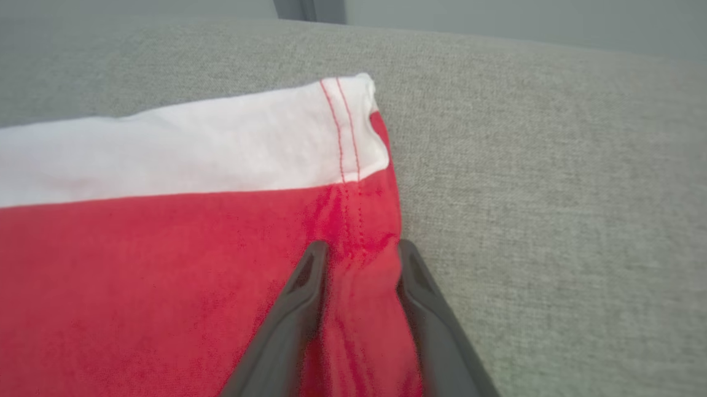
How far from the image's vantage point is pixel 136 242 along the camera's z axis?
0.342 ft

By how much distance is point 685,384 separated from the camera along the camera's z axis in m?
0.069

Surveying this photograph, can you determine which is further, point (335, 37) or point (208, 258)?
point (335, 37)

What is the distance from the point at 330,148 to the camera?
0.117m

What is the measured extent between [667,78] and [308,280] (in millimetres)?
161

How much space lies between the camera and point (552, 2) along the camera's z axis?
1.230 ft

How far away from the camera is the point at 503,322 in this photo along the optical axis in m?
0.079

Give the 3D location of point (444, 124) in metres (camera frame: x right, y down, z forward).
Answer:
(0.033, -0.027, 0.111)

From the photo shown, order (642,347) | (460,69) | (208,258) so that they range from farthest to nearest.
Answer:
(460,69)
(208,258)
(642,347)

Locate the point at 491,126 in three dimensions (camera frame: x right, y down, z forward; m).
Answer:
(0.049, -0.025, 0.109)

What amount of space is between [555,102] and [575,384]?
3.72 inches

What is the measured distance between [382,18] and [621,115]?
1.375 ft

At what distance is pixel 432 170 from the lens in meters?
0.102

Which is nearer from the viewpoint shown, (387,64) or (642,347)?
(642,347)

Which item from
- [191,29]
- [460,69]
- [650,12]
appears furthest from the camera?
[650,12]

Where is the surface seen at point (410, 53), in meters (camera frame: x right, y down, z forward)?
(0.024, -0.061, 0.132)

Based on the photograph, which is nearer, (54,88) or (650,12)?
(54,88)

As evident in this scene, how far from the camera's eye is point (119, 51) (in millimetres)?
146

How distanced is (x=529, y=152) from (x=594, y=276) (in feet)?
0.143

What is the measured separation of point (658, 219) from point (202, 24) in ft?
0.668

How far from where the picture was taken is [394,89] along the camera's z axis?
122 mm

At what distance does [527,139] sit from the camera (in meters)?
0.106

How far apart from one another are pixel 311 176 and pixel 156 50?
0.102 m
